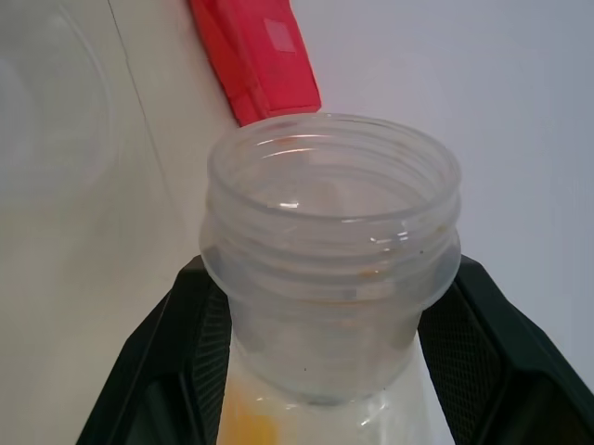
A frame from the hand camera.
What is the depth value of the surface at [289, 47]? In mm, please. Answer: ~554 mm
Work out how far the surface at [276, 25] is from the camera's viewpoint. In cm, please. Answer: ~52.3 cm
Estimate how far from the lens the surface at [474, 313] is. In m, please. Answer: ~0.065 m
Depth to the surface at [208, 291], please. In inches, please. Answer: ~2.7 in
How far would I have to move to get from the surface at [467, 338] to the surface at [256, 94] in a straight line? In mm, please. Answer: ~432 mm
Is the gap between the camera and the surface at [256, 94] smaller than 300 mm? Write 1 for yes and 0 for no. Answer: 0
